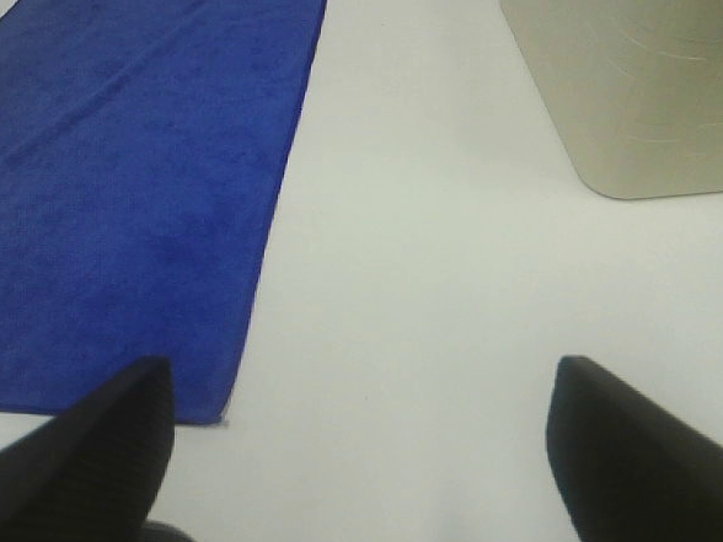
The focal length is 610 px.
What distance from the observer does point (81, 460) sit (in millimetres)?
85

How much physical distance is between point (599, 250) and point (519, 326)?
3.62 inches

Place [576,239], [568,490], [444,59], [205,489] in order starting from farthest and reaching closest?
[444,59] → [576,239] → [205,489] → [568,490]

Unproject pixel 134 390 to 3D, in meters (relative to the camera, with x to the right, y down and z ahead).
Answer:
(-0.037, 0.019, 0.102)

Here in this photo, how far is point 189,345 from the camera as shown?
15.91 inches

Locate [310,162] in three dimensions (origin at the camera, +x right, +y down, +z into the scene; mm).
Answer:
(-43, -91, 513)

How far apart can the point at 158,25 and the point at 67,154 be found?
0.634 ft

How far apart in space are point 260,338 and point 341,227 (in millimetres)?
110

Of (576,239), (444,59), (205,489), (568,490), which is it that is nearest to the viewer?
(568,490)

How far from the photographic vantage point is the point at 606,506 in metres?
0.100

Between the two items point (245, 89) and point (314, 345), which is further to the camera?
point (245, 89)

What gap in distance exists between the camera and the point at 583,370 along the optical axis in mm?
109

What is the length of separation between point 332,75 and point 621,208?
28.7 centimetres

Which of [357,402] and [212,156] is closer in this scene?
[357,402]

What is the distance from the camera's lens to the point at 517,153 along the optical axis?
20.31 inches

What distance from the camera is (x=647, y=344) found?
1.323 ft

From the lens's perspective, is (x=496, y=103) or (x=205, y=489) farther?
(x=496, y=103)

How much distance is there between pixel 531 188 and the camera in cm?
49.2

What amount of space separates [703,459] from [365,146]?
462 millimetres

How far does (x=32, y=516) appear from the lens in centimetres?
7.2

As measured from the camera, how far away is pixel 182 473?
1.207ft

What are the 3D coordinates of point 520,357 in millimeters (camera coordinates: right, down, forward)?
(104, 56, 406)

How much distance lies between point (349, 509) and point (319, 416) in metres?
0.058
